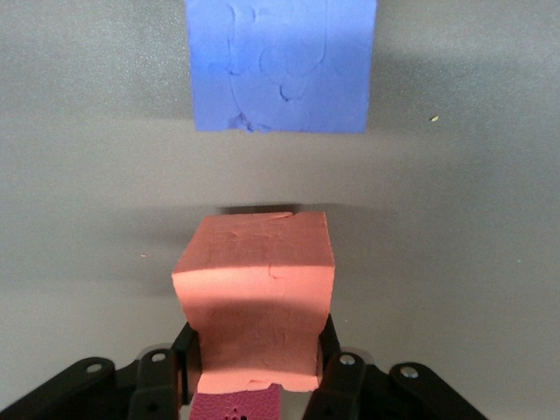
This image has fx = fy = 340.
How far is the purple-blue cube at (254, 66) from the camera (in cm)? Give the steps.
Real size ≈ 6.0 cm
Endpoints: (190, 66), (370, 66)
Size in the image = 370 - 190 = 180 px
Distance = focal length · real size / size in the image = 340 · 6.0 / 180 = 11.3 cm
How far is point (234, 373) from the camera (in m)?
0.14
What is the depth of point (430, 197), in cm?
19.3
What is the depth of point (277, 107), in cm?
11.8
